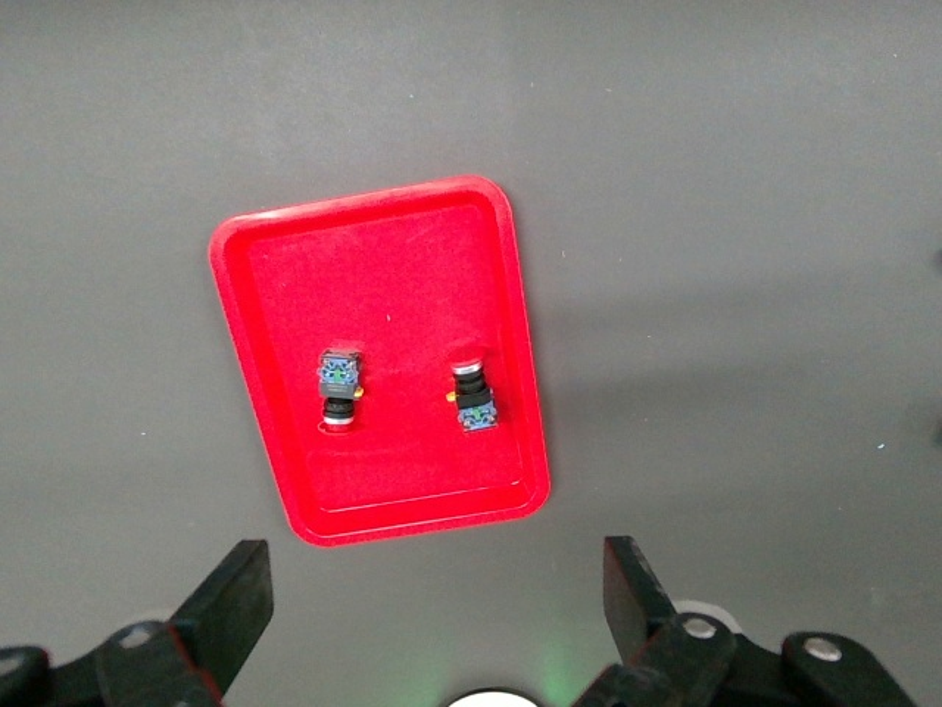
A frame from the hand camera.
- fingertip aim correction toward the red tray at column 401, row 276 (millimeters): 59 left, then 107 up
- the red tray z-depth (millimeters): 529
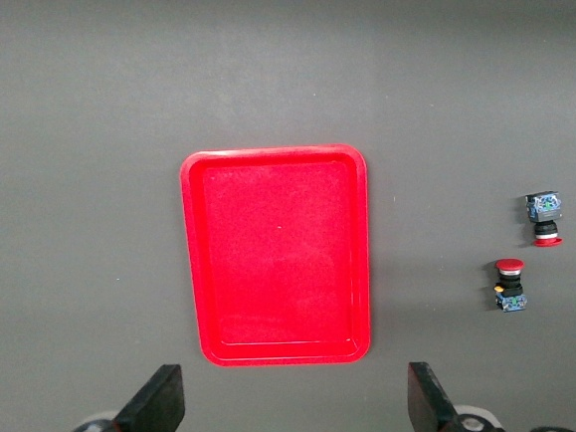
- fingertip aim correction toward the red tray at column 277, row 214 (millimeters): 58 left, then 68 up
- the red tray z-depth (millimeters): 586
